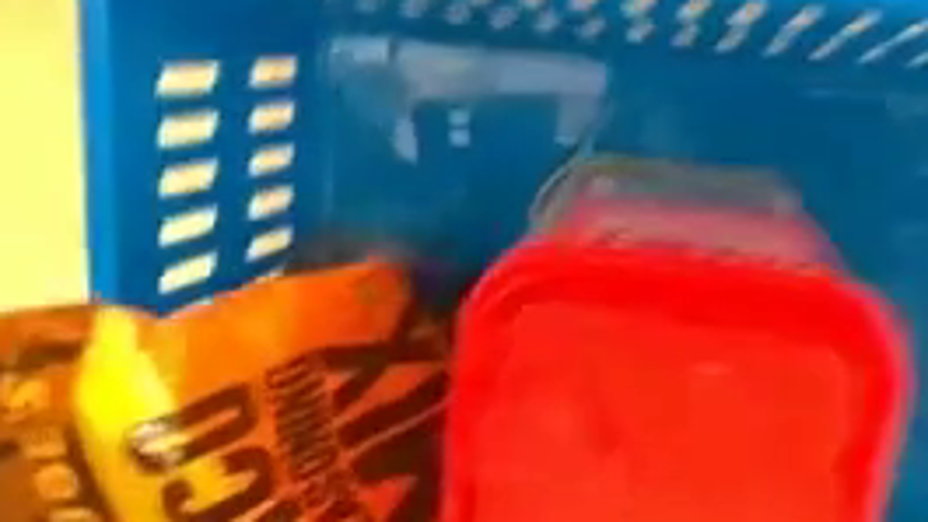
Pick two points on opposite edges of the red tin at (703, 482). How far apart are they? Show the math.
Actual size: about 4.8 cm
Endpoints: (443, 447), (884, 507)
Size in pixels = sqrt((884 - 443)^2 + (507 - 447)^2) = 445 px
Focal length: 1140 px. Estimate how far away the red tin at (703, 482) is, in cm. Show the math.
Depth = focal length * actual size / size in pixels = 1140 * 4.8 / 445 = 12.3 cm
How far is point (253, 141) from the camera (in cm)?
18.0
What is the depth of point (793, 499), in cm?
12.1
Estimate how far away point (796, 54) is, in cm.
17.8
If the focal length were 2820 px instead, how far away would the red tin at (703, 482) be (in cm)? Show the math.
Depth = focal length * actual size / size in pixels = 2820 * 4.8 / 445 = 30.4 cm
